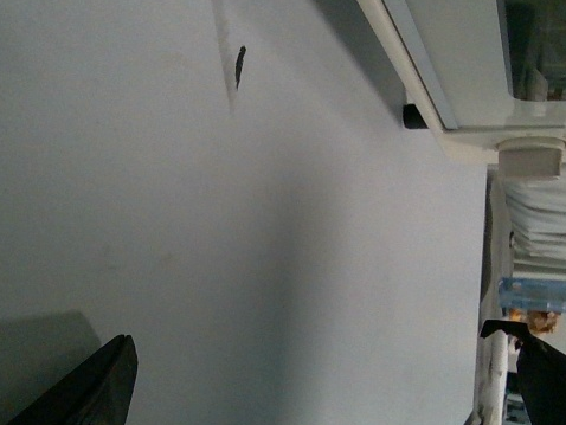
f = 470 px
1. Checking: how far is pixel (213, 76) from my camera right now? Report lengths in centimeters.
14.5 centimeters
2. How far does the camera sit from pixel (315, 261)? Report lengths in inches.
8.6 inches
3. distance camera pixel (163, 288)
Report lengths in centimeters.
12.6 centimeters
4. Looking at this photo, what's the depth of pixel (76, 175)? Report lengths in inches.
4.0 inches
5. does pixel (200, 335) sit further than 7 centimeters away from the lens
yep
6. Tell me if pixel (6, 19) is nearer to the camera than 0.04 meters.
nope
